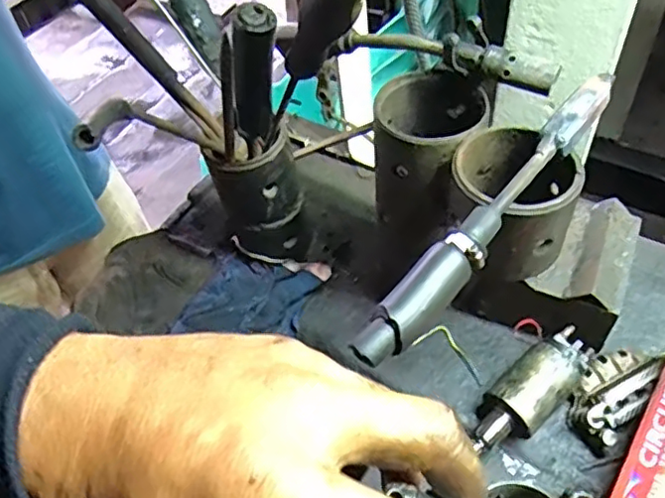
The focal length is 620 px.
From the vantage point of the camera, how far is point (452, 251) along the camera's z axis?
0.375 metres

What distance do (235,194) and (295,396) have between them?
1.515ft

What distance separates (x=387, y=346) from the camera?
0.350m

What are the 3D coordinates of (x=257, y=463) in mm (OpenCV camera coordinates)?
(-20, 57, 164)

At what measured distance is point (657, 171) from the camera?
3.600 ft

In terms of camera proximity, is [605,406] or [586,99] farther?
[605,406]

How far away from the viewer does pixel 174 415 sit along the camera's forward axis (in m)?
0.181

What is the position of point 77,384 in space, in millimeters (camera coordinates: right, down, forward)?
(-82, 44, 198)

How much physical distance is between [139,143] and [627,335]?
220.5cm

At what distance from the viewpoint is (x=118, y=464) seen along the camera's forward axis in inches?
7.11

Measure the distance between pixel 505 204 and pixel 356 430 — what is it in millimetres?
256

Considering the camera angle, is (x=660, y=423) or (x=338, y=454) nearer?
(x=338, y=454)

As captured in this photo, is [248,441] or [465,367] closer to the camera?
[248,441]

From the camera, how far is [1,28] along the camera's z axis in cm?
72.9

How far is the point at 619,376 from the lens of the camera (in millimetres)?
545

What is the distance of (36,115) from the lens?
2.228 ft

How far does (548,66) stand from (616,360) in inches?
10.95

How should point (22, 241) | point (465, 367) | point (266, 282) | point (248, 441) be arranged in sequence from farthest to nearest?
point (22, 241) > point (266, 282) > point (465, 367) > point (248, 441)

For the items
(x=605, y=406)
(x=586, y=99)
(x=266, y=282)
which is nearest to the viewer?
(x=586, y=99)

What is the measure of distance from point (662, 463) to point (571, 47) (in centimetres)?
44.7

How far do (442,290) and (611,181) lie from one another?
1.088 metres

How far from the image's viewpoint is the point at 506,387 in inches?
20.65

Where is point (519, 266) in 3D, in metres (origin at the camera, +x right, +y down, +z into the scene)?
(0.135, 0.013, 0.445)
